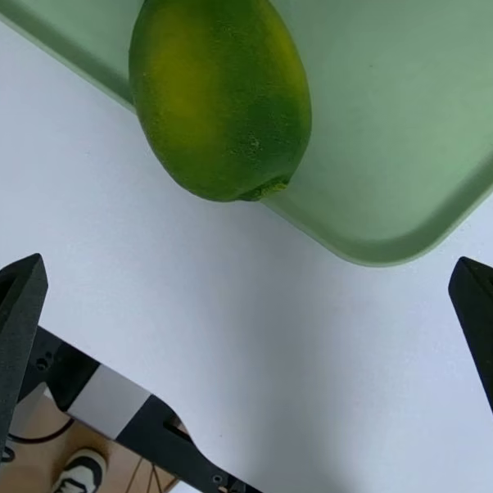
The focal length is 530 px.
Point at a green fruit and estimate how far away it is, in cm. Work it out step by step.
Position in the image: (219, 84)
Edge pixels: (133, 100), (309, 100)
Span in the image = 309 − 133 = 176 px
Real span ≈ 6.4 cm
Distance from the camera = focal length × real span / span in the image = 530 × 6.4 / 176 = 19.3 cm
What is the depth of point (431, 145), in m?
0.24
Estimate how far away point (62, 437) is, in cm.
138.8
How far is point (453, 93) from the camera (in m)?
0.22
